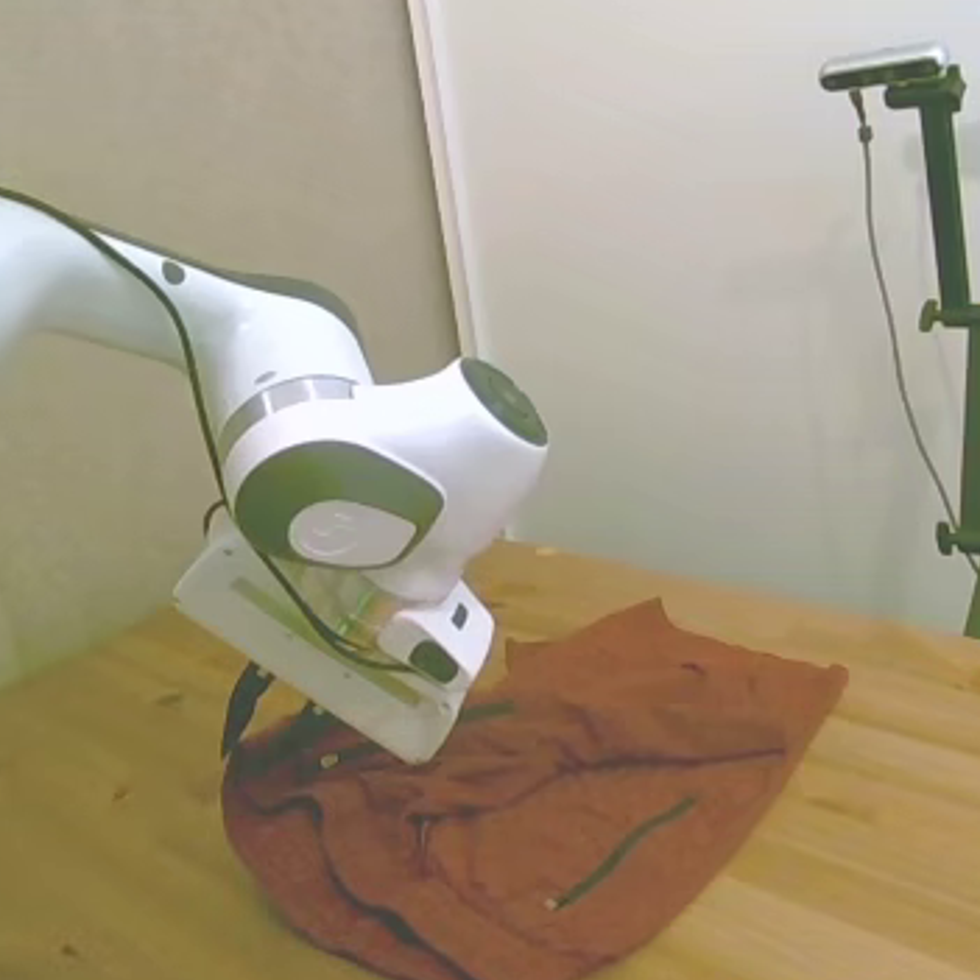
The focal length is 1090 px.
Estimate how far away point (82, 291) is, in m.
0.56
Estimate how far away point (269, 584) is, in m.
0.69
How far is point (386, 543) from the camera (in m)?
0.59
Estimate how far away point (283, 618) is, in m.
0.70
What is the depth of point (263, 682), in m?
0.72
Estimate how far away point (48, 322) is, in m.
0.56
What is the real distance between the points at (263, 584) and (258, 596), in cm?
1.0
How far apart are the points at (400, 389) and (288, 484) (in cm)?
8.4
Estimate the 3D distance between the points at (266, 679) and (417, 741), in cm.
10.8
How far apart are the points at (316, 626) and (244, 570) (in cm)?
5.8
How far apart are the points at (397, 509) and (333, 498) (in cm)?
3.7
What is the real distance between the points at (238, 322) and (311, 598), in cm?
17.3
